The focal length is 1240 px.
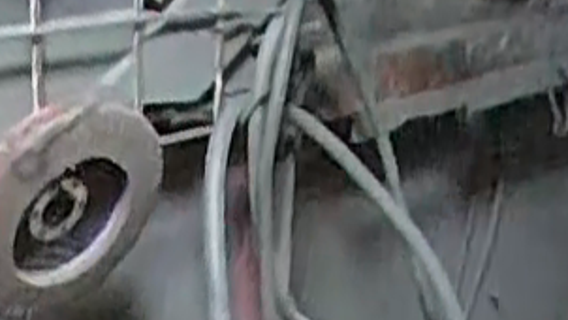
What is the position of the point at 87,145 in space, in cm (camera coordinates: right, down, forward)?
(-7.4, -0.5, 46.5)

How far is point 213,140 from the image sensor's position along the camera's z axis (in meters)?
0.565

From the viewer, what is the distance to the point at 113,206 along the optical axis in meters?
0.503

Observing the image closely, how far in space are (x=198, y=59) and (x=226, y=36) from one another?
0.019 meters

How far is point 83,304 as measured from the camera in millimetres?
529

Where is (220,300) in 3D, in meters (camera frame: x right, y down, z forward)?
(-0.028, 0.061, 0.539)

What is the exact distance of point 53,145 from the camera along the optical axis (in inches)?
17.71

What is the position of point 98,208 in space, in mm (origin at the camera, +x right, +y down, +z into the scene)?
(-75, 19, 499)

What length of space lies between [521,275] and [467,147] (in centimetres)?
22.6

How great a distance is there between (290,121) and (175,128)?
71 millimetres

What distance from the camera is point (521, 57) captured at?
2.801ft

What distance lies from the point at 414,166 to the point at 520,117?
98 millimetres

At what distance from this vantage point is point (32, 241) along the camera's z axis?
0.482m

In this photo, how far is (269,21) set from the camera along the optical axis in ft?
1.884

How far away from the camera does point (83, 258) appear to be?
20.04 inches

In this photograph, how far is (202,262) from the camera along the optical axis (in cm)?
60.4

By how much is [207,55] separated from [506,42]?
329 mm
